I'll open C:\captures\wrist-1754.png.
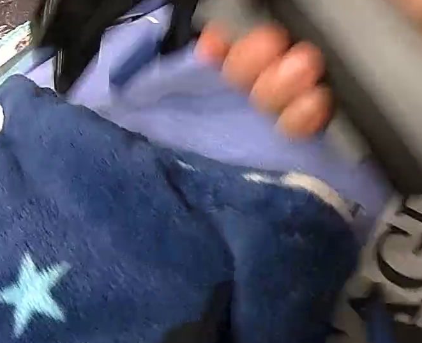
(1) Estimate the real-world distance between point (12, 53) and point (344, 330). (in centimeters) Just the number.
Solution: 79.1
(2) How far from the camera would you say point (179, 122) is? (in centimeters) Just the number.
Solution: 21.5
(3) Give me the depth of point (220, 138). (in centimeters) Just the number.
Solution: 19.4
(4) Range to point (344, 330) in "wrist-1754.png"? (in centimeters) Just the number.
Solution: 11.1
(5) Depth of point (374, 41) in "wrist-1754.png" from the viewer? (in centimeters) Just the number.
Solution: 9.0
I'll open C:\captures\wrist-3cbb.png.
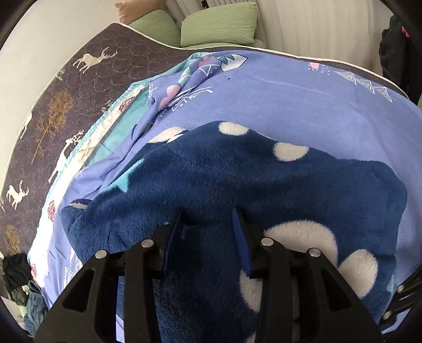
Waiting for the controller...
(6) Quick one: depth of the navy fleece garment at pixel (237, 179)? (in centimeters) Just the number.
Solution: 11.1
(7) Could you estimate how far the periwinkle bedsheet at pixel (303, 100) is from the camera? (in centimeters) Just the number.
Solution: 21.1
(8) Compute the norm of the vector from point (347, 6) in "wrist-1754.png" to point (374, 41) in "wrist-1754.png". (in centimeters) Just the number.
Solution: 1.3
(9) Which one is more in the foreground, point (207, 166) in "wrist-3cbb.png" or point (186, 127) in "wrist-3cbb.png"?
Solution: point (207, 166) in "wrist-3cbb.png"
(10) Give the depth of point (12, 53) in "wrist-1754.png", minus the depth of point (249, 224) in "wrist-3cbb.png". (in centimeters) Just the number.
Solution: 60.8
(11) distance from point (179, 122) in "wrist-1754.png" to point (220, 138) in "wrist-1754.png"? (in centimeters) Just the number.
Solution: 3.2
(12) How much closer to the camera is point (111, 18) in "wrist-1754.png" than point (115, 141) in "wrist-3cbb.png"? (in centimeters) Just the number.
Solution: 35.7
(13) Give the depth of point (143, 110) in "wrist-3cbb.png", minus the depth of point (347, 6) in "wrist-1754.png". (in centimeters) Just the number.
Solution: 41.5
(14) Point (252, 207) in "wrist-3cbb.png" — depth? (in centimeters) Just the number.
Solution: 10.3
